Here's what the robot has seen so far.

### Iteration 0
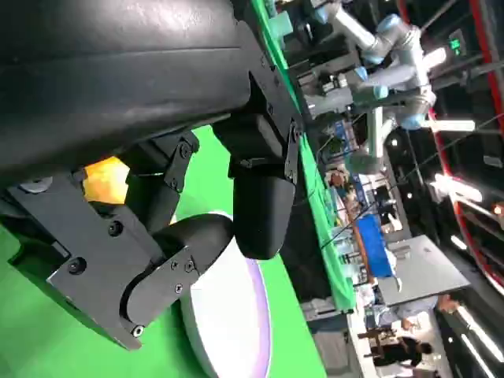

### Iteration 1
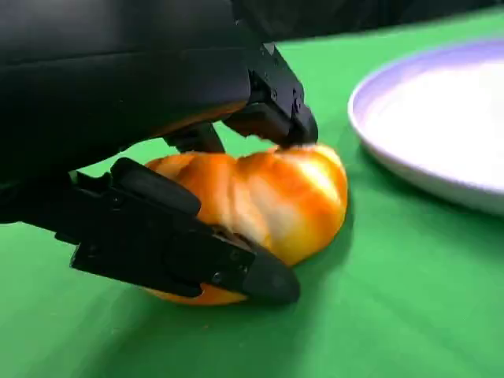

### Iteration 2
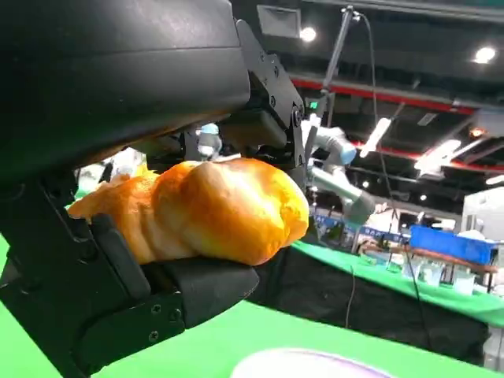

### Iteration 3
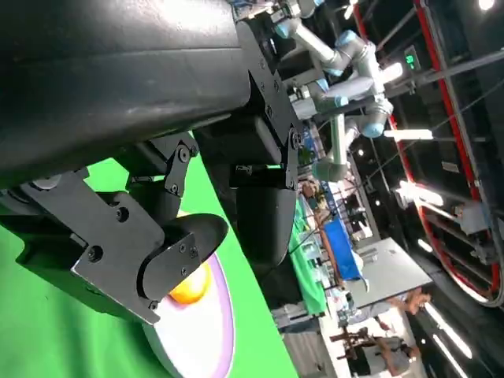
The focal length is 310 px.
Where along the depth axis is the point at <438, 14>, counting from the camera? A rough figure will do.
425 centimeters

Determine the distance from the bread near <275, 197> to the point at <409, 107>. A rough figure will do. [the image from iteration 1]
14 centimeters

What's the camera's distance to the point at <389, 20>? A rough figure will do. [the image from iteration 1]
80 centimeters

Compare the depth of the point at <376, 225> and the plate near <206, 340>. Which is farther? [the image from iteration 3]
The point at <376, 225>

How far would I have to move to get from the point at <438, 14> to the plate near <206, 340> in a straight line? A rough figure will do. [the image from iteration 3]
536 centimeters

